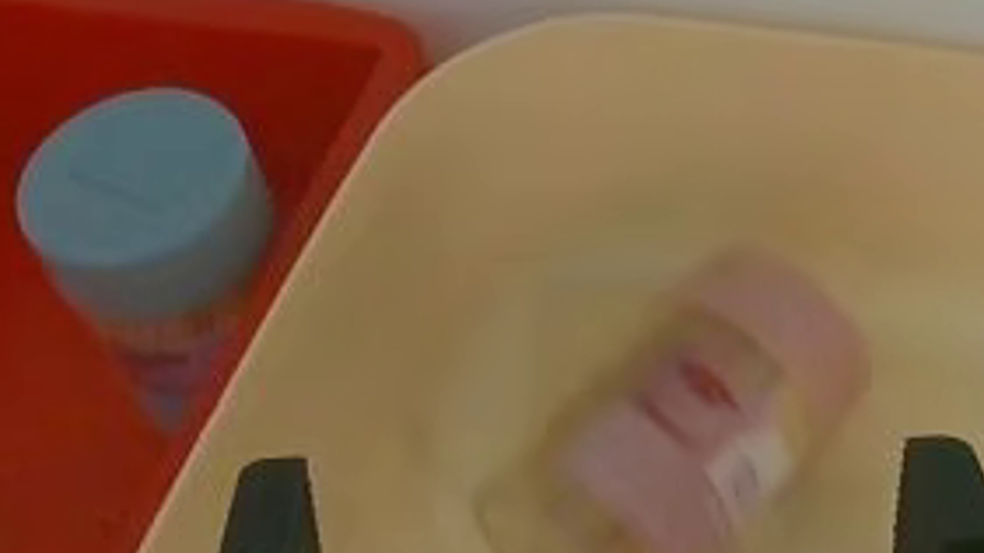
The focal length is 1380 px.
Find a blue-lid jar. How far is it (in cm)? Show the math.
Pixel: (145, 208)
Endpoints: (76, 307), (257, 170)
Span in the image = √((257 − 76)² + (307 − 170)²) = 227 px
Physical span ≈ 4.7 cm
Distance from the camera = focal length × physical span ÷ span in the image = 1380 × 4.7 ÷ 227 = 28.6 cm
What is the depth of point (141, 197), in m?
0.281
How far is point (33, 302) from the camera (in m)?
0.369
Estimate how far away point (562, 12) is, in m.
0.333
